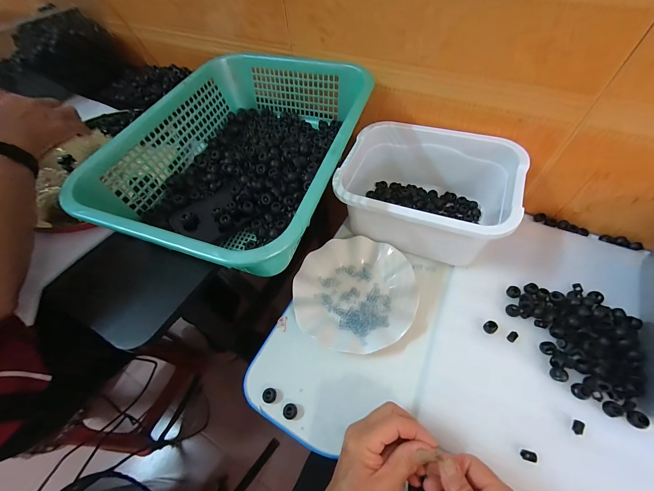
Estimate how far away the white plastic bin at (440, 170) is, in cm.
44.8
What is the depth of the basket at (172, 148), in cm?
40.8
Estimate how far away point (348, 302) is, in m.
0.421
